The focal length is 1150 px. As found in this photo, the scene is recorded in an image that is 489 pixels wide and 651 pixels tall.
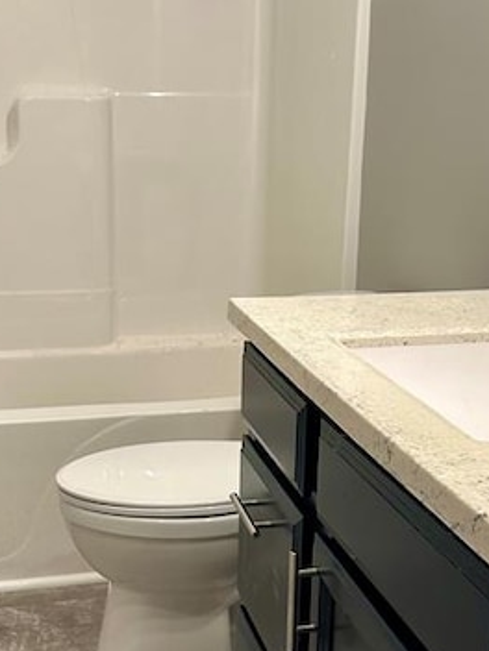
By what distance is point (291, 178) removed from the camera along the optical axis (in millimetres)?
3130

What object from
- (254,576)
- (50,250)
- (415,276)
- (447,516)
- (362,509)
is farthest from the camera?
(50,250)

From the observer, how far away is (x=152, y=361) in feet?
10.7

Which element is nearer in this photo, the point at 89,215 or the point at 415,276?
the point at 415,276

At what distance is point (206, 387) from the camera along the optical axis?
10.9ft

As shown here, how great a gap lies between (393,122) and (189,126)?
996 mm

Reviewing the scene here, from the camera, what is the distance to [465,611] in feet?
3.15

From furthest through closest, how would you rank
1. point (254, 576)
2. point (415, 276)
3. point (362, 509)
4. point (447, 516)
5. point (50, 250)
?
point (50, 250) > point (415, 276) > point (254, 576) > point (362, 509) > point (447, 516)

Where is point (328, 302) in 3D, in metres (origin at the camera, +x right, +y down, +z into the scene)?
(0.12, -0.03, 1.69)

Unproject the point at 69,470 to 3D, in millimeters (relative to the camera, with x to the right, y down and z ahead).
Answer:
(-338, 281, 2222)

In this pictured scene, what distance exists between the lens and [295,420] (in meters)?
1.41

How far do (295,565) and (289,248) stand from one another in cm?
179

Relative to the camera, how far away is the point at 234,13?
10.8ft

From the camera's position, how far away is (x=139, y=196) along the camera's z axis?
3303 millimetres

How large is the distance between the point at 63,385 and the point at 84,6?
41.4 inches

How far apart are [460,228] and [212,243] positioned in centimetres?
133

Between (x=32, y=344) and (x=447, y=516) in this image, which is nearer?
(x=447, y=516)

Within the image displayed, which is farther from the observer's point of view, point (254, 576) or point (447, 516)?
point (254, 576)

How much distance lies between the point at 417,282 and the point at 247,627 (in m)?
0.92

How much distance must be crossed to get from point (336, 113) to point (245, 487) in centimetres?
130

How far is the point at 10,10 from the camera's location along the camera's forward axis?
3.13 meters

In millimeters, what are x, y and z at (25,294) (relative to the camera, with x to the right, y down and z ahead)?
(-613, -85, 3215)

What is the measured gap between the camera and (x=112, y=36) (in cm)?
322
